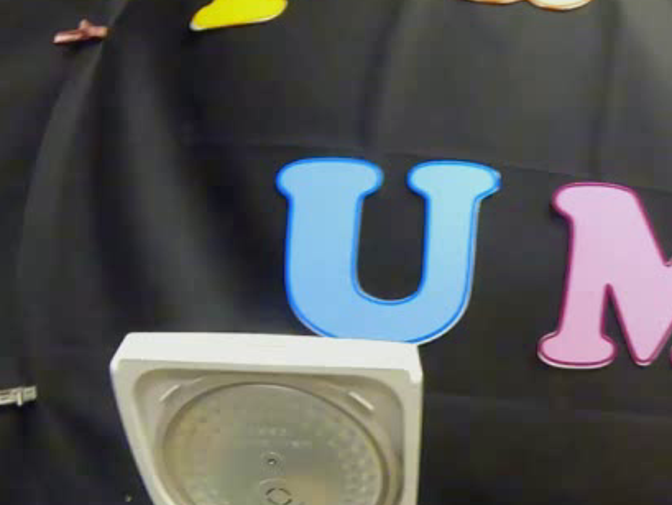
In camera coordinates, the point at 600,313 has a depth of 67.3 cm.
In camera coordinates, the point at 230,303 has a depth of 85.5 cm.
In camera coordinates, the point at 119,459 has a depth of 86.3 cm.
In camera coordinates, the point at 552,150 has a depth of 71.0 cm.
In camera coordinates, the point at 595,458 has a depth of 65.7 cm.
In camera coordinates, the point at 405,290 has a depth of 76.4 cm.
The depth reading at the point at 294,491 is 41.3 cm.
